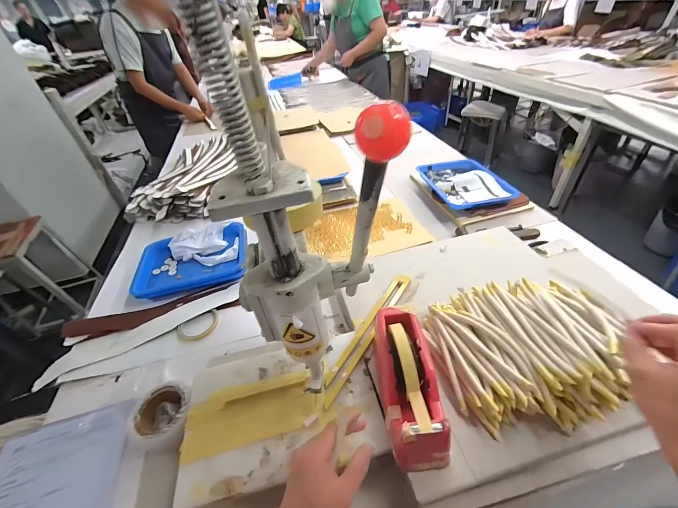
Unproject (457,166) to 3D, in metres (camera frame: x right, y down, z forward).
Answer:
(0.403, -0.299, 1.018)

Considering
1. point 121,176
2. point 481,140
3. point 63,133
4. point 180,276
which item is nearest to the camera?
point 180,276

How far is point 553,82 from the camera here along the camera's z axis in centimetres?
162.7

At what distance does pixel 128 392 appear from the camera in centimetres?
56.1

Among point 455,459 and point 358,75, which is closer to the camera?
point 455,459

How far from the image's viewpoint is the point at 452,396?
450 mm

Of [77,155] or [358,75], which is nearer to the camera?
[77,155]

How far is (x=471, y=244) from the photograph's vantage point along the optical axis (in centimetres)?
70.1

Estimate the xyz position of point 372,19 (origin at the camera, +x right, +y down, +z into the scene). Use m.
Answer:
(0.205, -1.423, 1.815)

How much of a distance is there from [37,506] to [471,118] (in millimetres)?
2681

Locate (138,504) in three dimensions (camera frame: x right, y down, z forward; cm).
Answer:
(-28.8, 36.0, 42.9)

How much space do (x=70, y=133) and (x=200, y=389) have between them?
201.4cm

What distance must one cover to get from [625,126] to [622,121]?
2.9 cm

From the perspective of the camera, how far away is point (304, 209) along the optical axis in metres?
0.367

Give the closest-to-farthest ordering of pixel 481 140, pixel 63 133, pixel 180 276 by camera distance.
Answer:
pixel 180 276 < pixel 63 133 < pixel 481 140

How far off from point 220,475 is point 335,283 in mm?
305

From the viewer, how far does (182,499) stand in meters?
0.386

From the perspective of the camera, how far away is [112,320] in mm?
673

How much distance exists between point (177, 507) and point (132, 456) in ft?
0.509

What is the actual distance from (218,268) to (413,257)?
1.568ft

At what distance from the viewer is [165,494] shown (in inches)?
16.82

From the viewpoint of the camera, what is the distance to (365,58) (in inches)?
78.47

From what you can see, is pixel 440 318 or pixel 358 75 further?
pixel 358 75
